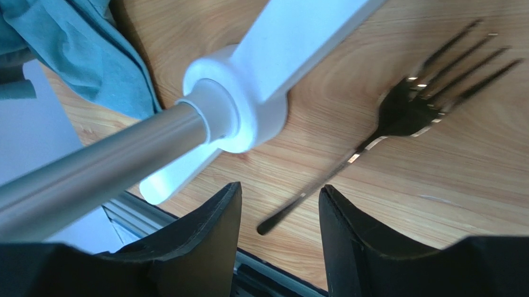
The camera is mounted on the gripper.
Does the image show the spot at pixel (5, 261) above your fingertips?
No.
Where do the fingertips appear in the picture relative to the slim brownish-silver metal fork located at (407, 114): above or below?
Below.
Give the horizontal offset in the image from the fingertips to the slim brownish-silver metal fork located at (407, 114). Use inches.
Right by 2.2 in.
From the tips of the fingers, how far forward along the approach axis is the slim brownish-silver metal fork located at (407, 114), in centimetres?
1.7 cm.
